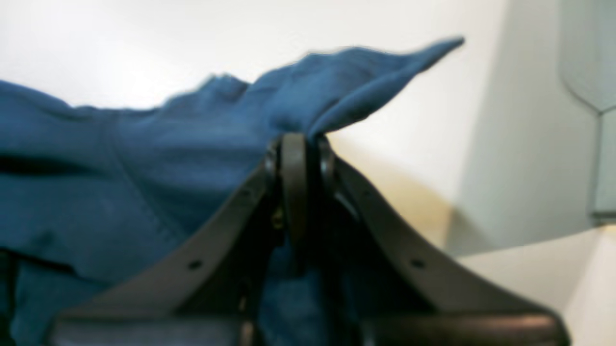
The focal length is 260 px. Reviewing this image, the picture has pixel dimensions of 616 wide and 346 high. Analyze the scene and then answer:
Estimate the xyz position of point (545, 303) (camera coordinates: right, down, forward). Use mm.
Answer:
(190, 105, 209)

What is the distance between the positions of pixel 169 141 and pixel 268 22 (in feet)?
0.382

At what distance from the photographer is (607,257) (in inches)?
8.87

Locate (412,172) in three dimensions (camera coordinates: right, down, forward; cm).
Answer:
(8.0, 0.0, 20.4)

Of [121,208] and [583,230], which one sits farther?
[583,230]

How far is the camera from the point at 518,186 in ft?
0.718

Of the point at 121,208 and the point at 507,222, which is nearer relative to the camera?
the point at 121,208

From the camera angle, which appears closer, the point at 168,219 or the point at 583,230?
the point at 168,219

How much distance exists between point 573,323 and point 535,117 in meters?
0.175

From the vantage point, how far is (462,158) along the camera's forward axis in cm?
21.3

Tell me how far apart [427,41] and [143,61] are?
0.220 meters

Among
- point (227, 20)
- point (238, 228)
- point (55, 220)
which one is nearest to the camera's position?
point (238, 228)

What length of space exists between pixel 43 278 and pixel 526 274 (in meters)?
0.329

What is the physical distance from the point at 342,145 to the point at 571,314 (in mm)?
235

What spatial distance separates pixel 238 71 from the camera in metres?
0.191

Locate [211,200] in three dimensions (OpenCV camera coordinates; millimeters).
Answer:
(-59, 16, 160)

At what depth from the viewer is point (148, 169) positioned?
0.158 m

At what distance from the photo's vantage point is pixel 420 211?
201mm

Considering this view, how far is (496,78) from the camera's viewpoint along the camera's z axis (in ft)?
0.752

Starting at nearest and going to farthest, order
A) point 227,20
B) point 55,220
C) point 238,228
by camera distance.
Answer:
1. point 238,228
2. point 55,220
3. point 227,20

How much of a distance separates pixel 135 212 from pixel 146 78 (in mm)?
92

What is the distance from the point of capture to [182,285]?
0.050m

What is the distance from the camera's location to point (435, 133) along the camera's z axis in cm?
21.2
